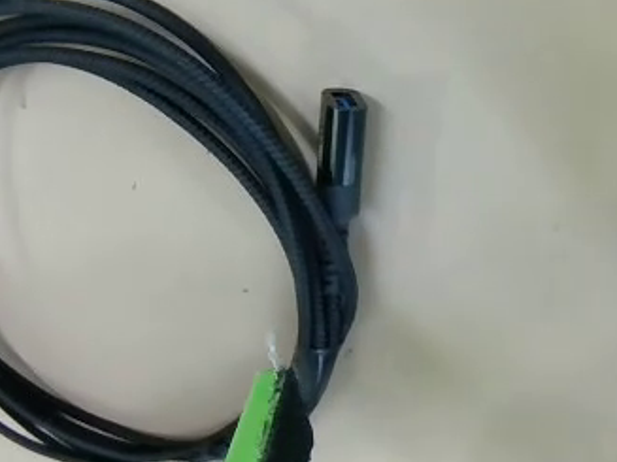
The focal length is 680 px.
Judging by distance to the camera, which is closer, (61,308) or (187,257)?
(187,257)

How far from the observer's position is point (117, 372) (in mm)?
238

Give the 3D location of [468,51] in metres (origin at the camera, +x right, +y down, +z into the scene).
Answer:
(0.039, -0.045, 0.163)

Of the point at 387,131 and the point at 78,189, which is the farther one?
the point at 78,189

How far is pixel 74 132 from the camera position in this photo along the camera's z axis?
0.644 feet

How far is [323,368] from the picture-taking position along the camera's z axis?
0.648 feet

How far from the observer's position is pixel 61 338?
23.6 centimetres

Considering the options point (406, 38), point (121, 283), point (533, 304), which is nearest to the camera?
point (406, 38)

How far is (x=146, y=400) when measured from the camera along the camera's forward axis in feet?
0.792

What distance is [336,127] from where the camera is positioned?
16.7 centimetres

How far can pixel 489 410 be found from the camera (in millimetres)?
213

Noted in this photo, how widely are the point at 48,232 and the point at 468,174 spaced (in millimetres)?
135

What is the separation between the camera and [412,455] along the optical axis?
0.229m

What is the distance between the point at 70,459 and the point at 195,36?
161 millimetres

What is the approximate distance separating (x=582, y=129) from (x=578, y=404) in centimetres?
9.4

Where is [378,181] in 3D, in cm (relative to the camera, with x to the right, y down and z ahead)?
(1.9, -1.3, 18.4)

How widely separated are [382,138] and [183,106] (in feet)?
0.173
